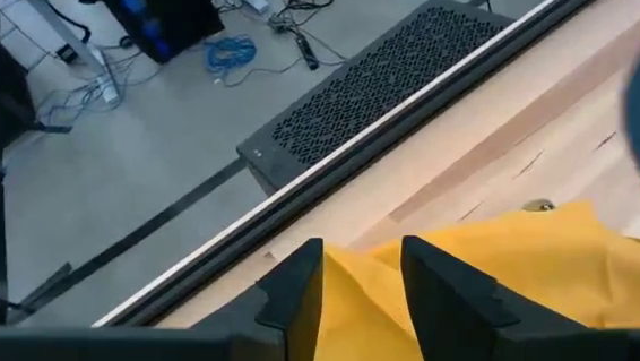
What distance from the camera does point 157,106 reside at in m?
2.006

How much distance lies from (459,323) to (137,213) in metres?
1.724

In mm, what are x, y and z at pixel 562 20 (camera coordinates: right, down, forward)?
(268, -176, 400)

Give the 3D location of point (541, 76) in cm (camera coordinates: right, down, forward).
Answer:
(22.4, -10.6, 36.7)

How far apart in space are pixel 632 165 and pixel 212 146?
1600 millimetres

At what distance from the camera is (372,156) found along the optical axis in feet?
1.185

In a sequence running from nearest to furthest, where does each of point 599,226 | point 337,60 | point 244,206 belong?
point 599,226
point 244,206
point 337,60

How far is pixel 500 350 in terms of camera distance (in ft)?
0.180

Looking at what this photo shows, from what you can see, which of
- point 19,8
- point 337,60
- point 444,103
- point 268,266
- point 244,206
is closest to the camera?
point 268,266

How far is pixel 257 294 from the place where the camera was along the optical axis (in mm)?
69

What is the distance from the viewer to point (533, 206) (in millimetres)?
293

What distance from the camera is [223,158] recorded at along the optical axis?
64.10 inches

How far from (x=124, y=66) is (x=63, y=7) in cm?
51.0

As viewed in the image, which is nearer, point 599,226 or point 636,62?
point 599,226

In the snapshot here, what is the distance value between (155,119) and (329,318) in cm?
193.4

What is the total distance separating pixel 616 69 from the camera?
0.346 m

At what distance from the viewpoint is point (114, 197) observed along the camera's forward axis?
66.24 inches

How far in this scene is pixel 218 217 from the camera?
143.9cm

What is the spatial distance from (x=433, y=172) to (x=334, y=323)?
0.164m

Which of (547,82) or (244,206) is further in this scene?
(244,206)

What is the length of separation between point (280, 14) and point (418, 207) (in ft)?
7.018

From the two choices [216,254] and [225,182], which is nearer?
[216,254]

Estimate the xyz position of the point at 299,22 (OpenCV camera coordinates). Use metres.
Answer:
(-0.118, -0.896, 2.105)
